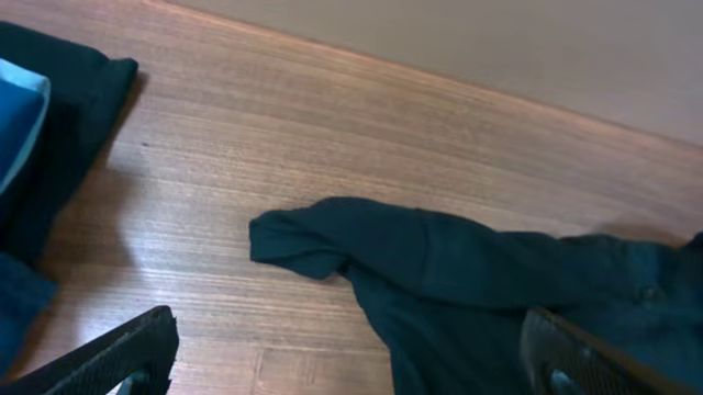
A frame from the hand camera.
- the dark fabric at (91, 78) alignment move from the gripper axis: left by 8 in and up by 1 in
